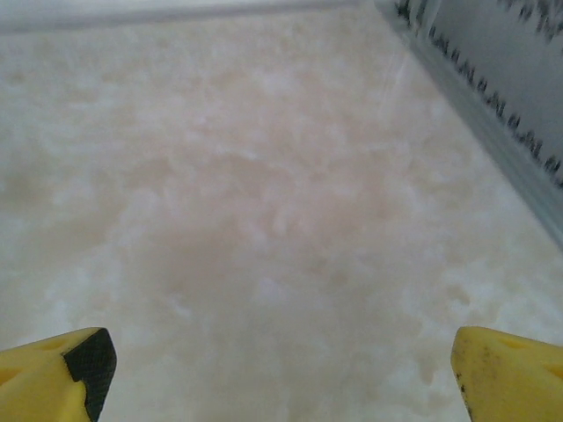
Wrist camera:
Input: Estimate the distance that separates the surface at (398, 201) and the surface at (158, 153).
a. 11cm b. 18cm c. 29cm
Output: b.
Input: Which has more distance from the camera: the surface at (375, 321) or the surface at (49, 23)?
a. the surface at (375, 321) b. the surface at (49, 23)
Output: b.
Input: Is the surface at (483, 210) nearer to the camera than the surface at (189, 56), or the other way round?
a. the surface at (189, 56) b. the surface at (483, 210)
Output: b.
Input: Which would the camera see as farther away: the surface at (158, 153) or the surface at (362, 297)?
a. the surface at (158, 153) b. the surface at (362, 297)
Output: a.
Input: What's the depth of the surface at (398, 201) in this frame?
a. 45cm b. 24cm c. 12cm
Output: b.
